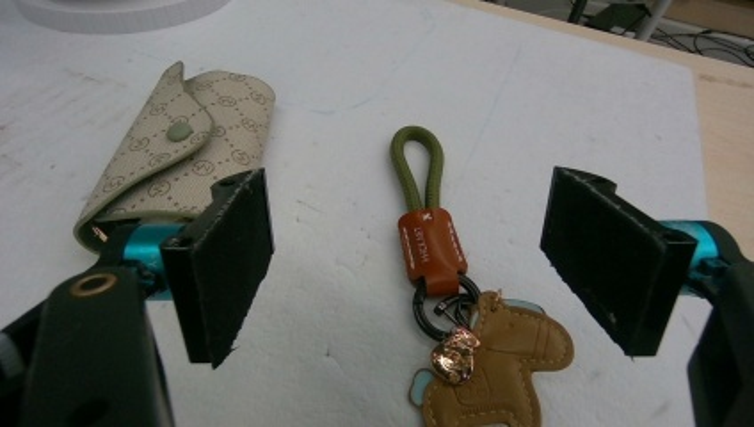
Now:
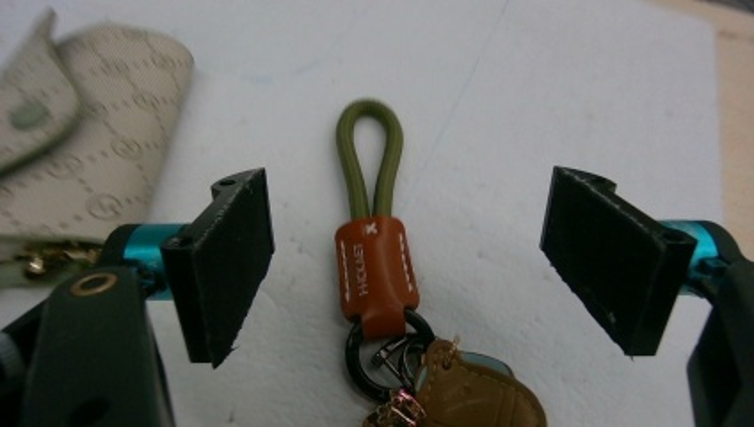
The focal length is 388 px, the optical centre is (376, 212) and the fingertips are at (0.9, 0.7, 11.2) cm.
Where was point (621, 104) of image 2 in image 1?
[618, 130]
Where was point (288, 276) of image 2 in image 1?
[362, 255]
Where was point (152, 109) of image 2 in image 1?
[254, 131]
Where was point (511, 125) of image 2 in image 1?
[528, 146]
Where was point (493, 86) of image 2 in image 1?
[511, 116]
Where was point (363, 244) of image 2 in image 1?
[422, 227]
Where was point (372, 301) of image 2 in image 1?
[432, 267]
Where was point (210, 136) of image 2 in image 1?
[290, 154]
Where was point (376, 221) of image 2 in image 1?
[429, 212]
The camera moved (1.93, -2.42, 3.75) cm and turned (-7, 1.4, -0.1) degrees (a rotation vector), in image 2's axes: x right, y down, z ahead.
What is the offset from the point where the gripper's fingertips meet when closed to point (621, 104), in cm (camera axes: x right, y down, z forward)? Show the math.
In image 1: (618, 130)
Lens distortion: small
With the camera's turn undone = (618, 130) rotated by (7, -1.4, 0.1) degrees = (613, 81)
Shift in y = 81 − 104 = -23 px
Pixels from centre = 81 − 212 = -131 px
Depth = (focal length × move down − pixels from centre × move ahead) / shift = (388 × (-2.42) − (-131) × 3.75) / (-23) = (-938.96 − (-491.25)) / (-23) = -447.71 / (-23) = 19.5 cm
Right of the camera ≈ 12.5 cm
Down from the camera ≈ -5.5 cm
Offset = (right, down, depth) − fingertips = (12.5, -5.5, 19.5) − (0.9, 0.7, 11.2) = (11.6, -6.2, 8.3) cm
Between the fingers? no
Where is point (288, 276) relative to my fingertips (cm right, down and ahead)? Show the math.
In image 1: (362, 255)
Lens distortion: small
With the camera's turn undone = (362, 255) rotated by (7, -1.4, 0.1) degrees = (353, 207)
Shift in y = 207 − 276 = -69 px
Pixels from centre = 207 − 212 = -5 px
Depth = (focal length × move down − pixels from centre × move ahead) / shift = (388 × (-2.42) − (-5) × 3.75) / (-69) = (-938.96 − (-18.75)) / (-69) = -920.21 / (-69) = 13.3 cm
Right of the camera = (x − centre x) × depth / focal length = (288 − 376) × 13.3 / 388 = -3.0 cm
Down from the camera = (y − centre y) × depth / focal length = (276 − 212) × 13.3 / 388 = 2.2 cm
Offset = (right, down, depth) − fingertips = (-3.0, 2.2, 13.3) − (0.9, 0.7, 11.2) = (-3.9, 1.5, 2.1) cm
Between the fingers? no
